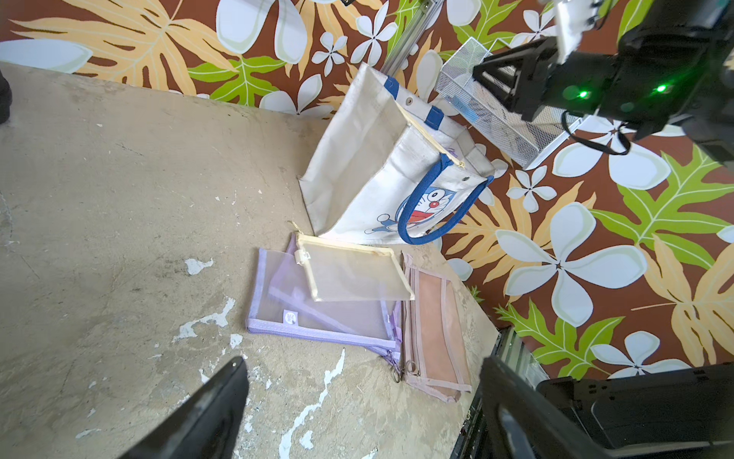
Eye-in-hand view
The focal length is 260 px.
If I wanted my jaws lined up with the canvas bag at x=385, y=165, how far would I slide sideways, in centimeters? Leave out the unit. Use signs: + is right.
+2.9

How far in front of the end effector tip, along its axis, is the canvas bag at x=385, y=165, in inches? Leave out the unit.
11.7

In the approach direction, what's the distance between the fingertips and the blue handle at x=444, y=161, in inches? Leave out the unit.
11.5

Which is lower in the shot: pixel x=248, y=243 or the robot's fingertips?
the robot's fingertips

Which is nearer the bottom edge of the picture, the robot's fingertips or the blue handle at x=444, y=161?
the robot's fingertips

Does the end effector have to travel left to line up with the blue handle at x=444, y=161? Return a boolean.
false

